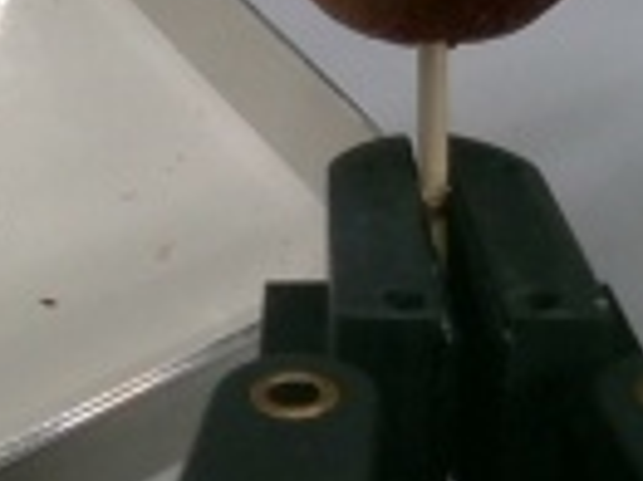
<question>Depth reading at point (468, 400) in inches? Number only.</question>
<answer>3</answer>
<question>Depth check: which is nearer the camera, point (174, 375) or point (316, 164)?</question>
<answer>point (174, 375)</answer>
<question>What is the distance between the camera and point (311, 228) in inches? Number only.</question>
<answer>8</answer>
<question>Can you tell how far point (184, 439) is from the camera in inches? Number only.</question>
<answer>7</answer>
